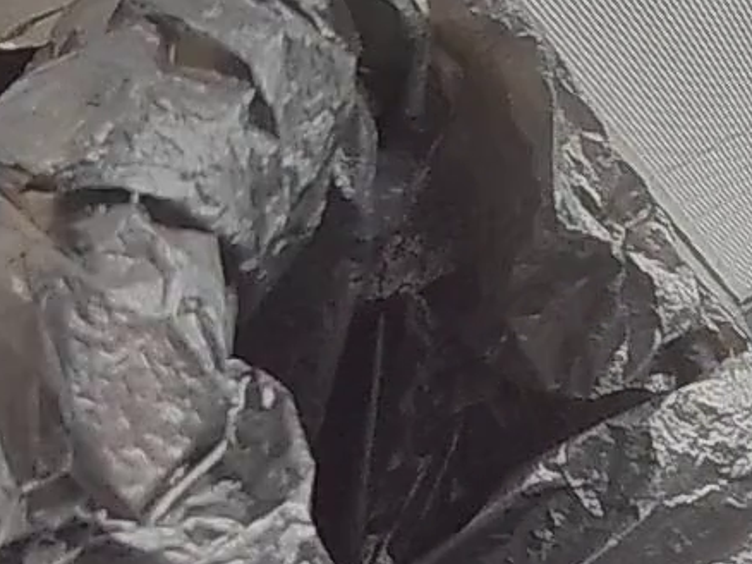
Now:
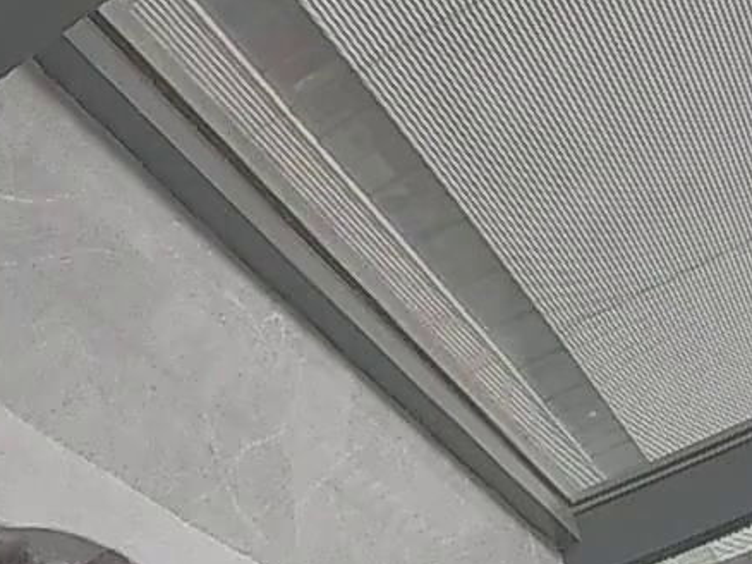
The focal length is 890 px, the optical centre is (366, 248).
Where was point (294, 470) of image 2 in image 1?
hidden
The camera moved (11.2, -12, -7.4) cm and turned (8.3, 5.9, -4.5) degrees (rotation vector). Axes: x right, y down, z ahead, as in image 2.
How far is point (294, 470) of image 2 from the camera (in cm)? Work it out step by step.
Match in image 1: hidden, so can't triangulate
Depth by eye ~ 94.8 cm
